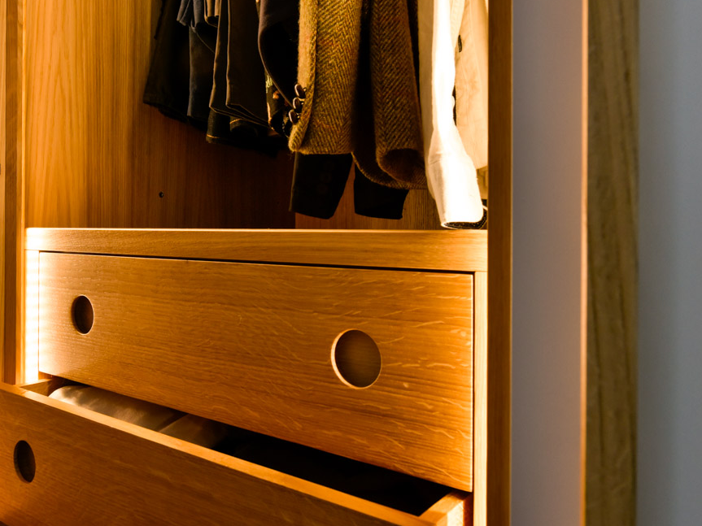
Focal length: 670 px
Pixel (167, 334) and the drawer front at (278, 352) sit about 172 millimeters from each other.
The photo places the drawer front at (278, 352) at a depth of 697 millimeters.
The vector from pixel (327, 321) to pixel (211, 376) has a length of 171 millimeters.
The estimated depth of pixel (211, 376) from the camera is 762 millimeters.
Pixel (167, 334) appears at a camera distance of 809 millimeters.
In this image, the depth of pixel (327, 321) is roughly 658 millimeters.
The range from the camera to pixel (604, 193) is 502 millimeters.
